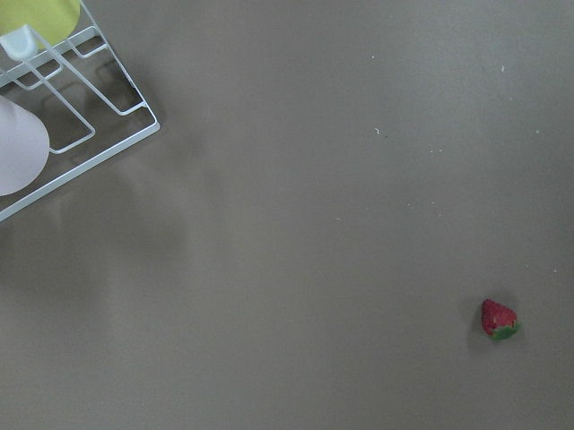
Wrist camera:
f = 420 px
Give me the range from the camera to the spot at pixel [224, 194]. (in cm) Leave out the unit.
41.7

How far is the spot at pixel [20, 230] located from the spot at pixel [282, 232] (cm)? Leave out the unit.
25.1

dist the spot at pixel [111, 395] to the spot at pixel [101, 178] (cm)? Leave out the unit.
20.4

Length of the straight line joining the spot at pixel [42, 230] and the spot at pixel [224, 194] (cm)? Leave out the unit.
17.7

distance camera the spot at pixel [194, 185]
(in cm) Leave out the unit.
41.7

